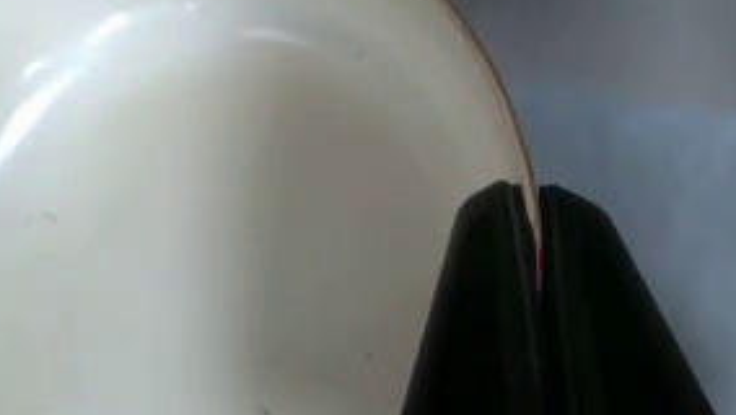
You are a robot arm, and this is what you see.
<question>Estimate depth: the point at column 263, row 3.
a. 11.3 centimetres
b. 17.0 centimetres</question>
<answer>b</answer>
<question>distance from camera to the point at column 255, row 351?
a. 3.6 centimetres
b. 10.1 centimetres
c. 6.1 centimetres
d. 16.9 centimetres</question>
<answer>d</answer>
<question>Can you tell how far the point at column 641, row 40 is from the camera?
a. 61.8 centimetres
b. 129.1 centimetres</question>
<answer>a</answer>
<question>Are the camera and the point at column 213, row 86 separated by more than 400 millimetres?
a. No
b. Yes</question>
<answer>a</answer>
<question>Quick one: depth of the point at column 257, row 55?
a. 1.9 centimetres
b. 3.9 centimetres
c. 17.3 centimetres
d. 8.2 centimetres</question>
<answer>c</answer>
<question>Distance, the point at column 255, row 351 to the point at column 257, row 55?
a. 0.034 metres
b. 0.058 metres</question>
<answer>b</answer>
